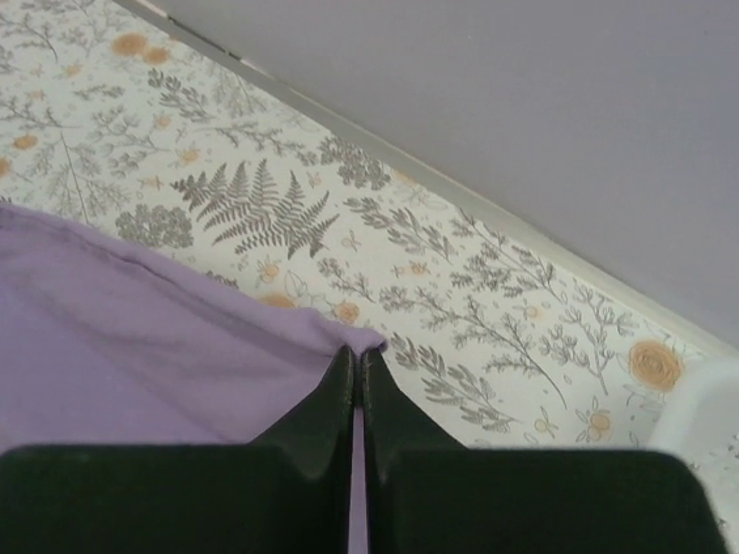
Question: Estimate the camera's range to the point at (179, 212). A rough figure will do. Don't use digits.
Answer: eighteen inches

Question: From the camera's point of view, is the point at (483, 69) more than 30 inches away? Yes or no?
Answer: no

Question: 17 inches — is the point at (8, 20) closer than that to the camera? Yes or no?
Answer: no

Question: Roughly how far is the point at (8, 20) from the point at (688, 421) in the actual scene? A rough figure will do. Don't use digits.
Answer: thirty inches

Question: What's the distance to the point at (169, 37) from the camera position? A rough figure will do. Don't use digits.
Answer: twenty-three inches

Question: Check whether the distance from the camera to the point at (688, 421) exceeds 21 inches. Yes or no?
Answer: no

Question: What's the z-distance of the point at (645, 299) from the camera? A rough figure will do. Don't use digits.
Answer: seventeen inches

Question: How much is the distance from the point at (496, 463) to the point at (483, 69)? A rough figure will do. Don't use digits.
Answer: sixteen inches

